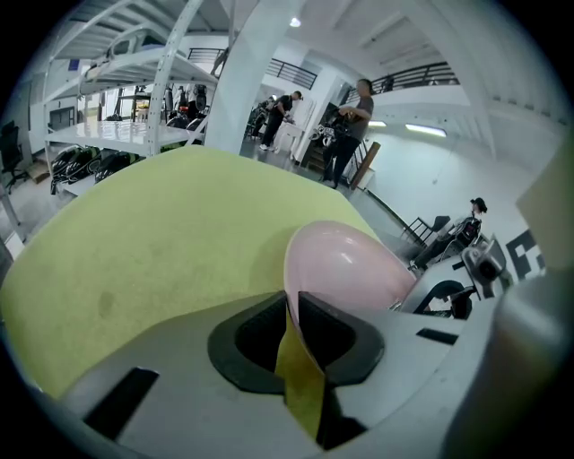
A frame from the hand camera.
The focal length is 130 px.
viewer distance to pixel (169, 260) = 11.1 cm
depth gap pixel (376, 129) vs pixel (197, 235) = 356.9 cm
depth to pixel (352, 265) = 18.9 cm
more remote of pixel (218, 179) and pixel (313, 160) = pixel (313, 160)
